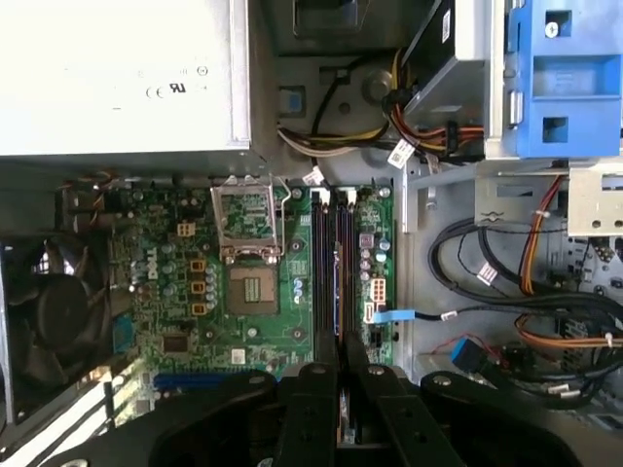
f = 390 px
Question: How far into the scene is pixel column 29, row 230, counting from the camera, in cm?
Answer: 22.7

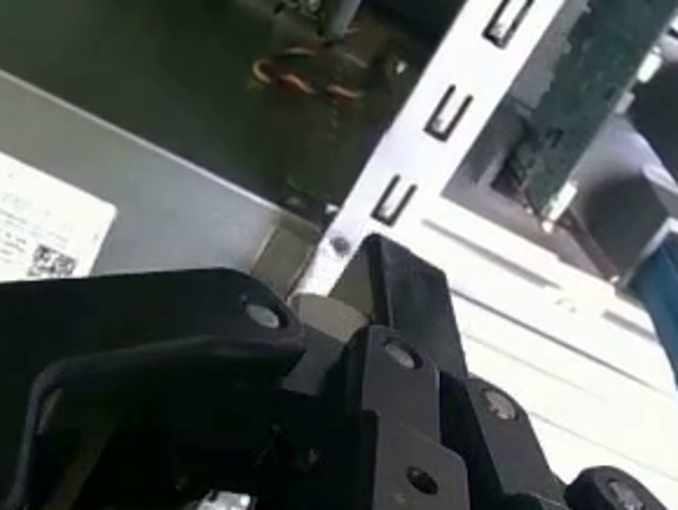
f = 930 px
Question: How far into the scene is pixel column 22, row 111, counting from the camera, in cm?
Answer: 20.8

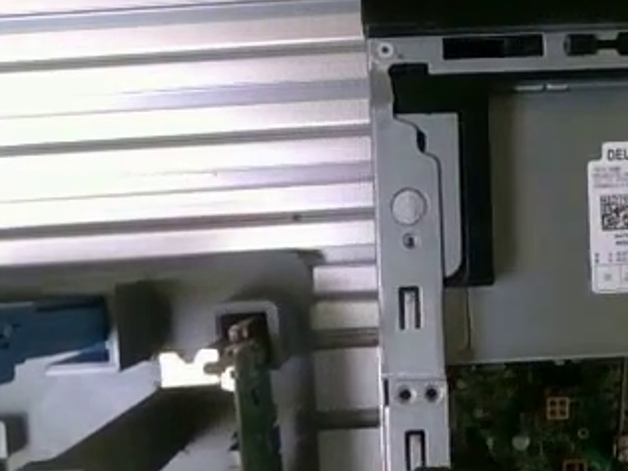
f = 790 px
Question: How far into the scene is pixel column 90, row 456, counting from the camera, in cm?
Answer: 26.3

